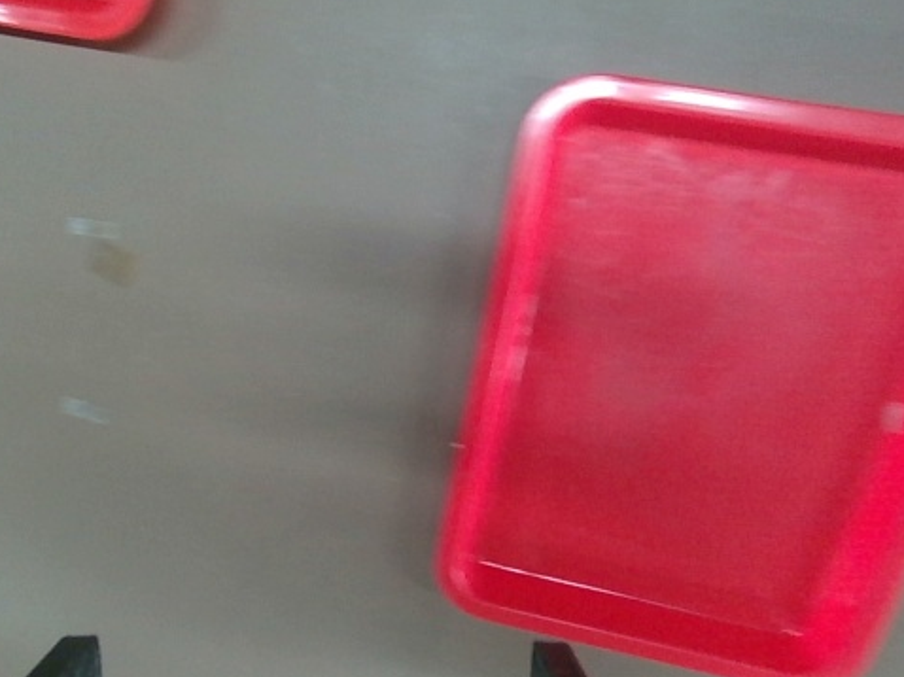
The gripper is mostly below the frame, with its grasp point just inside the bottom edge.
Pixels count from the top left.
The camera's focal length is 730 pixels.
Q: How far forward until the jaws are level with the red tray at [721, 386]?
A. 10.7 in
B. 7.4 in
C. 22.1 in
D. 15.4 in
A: A.
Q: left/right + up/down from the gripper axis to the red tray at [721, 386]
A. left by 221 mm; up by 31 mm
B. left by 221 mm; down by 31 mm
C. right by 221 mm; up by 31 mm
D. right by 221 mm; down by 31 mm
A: C.
